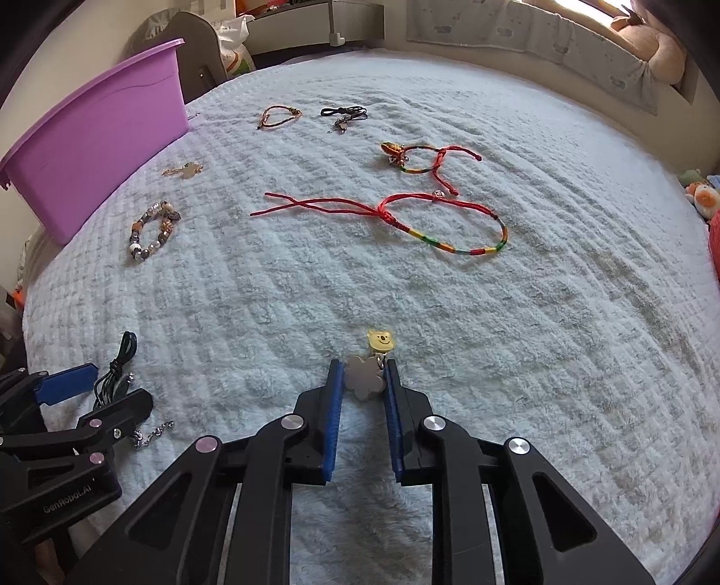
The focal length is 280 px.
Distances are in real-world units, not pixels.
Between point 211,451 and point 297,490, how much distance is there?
0.179ft

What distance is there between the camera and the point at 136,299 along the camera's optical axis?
0.492 feet

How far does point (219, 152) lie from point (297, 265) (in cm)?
23.3

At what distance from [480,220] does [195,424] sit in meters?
0.21

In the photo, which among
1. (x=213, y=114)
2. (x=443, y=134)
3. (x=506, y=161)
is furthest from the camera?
(x=213, y=114)

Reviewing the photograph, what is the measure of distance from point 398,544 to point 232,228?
0.695ft

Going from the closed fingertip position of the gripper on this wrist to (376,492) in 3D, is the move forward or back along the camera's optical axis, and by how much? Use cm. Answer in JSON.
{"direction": "back", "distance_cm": 3.4}

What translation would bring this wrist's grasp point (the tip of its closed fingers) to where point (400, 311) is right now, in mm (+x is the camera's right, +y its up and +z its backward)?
(19, 34, -10)

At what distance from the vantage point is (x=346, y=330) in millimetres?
135

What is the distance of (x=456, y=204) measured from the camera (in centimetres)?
18.2

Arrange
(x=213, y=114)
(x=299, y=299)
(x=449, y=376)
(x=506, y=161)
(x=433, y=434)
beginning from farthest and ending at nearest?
(x=213, y=114) > (x=506, y=161) > (x=299, y=299) > (x=449, y=376) > (x=433, y=434)

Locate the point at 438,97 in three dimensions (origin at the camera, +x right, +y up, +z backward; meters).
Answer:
(0.129, 0.350, -0.350)

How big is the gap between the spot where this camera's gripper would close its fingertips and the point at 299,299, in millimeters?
55

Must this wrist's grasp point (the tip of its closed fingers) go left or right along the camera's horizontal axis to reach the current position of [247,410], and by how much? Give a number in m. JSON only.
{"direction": "left", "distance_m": 0.054}

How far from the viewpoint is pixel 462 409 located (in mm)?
112

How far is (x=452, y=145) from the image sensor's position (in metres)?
0.24

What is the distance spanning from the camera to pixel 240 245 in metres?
0.17

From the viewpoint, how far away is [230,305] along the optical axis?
0.14 metres

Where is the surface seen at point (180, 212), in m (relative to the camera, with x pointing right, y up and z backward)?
(-0.162, 0.085, -0.199)

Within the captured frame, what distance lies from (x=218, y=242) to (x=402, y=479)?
0.18 m

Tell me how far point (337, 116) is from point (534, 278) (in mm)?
305

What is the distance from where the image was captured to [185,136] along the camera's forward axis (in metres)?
0.33

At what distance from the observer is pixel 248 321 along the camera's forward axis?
138 millimetres

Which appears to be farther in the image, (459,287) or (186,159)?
(186,159)

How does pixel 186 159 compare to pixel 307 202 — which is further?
pixel 186 159

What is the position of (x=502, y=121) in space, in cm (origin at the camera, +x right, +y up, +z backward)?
(21.3, 28.1, -30.7)

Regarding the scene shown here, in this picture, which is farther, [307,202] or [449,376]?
[307,202]
